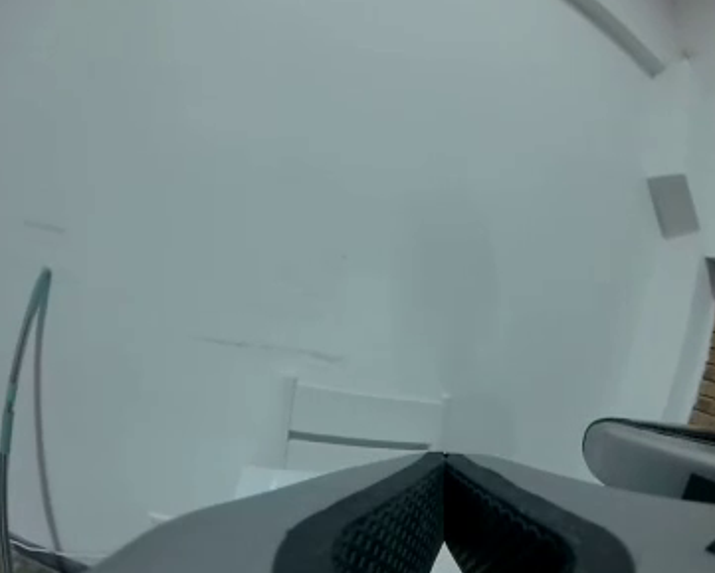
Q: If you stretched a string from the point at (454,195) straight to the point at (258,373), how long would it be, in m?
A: 0.540 metres.
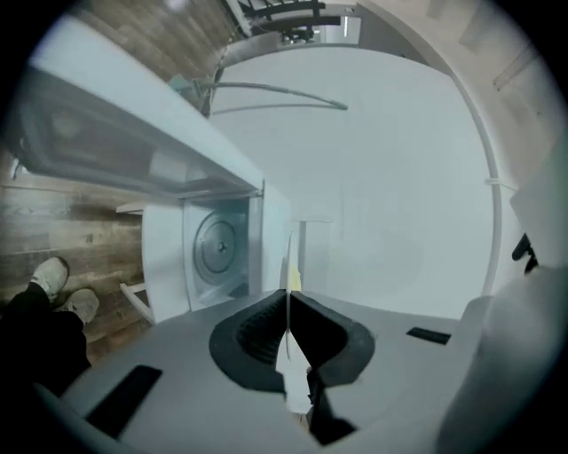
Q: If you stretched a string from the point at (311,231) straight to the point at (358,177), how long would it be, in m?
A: 0.320 metres.
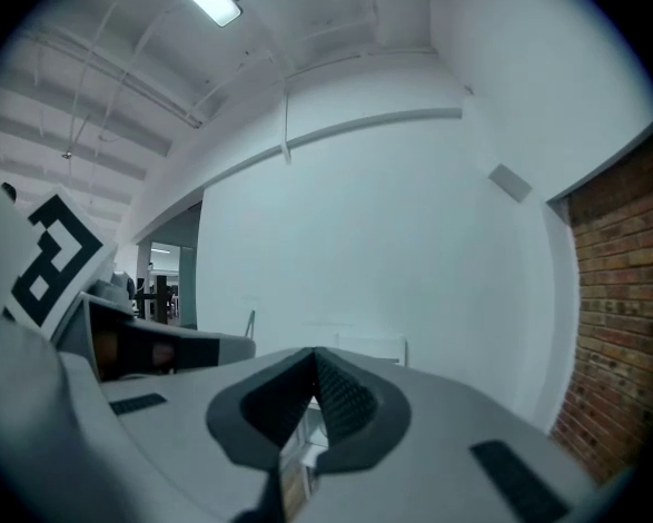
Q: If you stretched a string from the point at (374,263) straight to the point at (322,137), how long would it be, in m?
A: 0.914 metres.
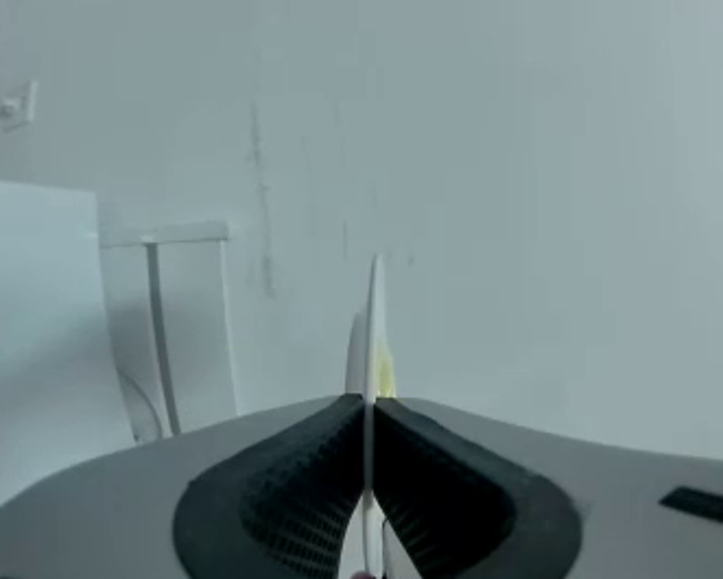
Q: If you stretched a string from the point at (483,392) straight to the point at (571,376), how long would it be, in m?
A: 0.151 metres.
